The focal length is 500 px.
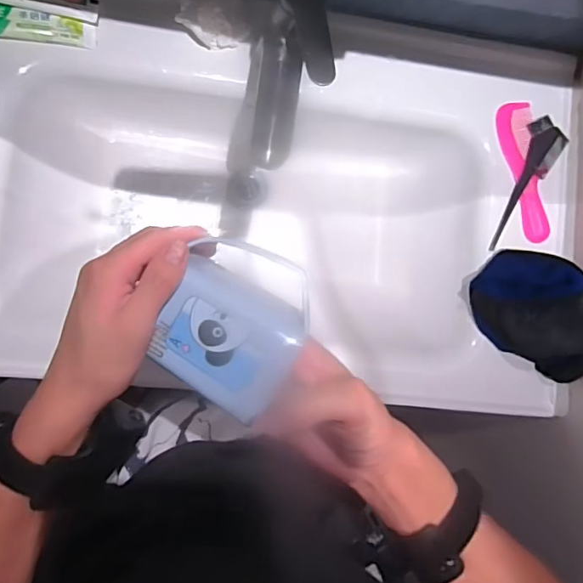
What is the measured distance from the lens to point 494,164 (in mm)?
642

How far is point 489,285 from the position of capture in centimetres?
62.6

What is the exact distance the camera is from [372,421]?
305 millimetres

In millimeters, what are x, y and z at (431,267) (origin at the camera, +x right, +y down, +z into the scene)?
(192, -39, 710)

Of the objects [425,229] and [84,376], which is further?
[425,229]

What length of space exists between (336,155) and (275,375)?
0.468 meters

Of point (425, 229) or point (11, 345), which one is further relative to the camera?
point (425, 229)

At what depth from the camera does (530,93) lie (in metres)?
0.651

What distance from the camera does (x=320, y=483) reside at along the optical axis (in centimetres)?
43.7

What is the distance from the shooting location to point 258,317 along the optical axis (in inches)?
12.75

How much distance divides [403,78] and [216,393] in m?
0.518

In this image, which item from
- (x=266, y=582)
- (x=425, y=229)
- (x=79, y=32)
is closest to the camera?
(x=266, y=582)

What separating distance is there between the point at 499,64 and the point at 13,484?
2.335ft

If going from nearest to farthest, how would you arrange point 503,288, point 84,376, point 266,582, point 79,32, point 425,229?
point 84,376 < point 266,582 < point 79,32 < point 503,288 < point 425,229

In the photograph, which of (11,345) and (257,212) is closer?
(11,345)

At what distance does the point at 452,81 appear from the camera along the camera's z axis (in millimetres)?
633

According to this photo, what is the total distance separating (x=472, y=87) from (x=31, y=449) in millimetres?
619

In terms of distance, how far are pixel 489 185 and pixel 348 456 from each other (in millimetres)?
461

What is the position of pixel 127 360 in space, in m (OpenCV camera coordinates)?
(-0.100, 0.040, 0.307)

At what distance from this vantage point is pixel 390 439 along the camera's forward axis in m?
0.326

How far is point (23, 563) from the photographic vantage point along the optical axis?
336 millimetres

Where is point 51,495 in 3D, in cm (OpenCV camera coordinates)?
(-15.6, 12.9, 33.9)
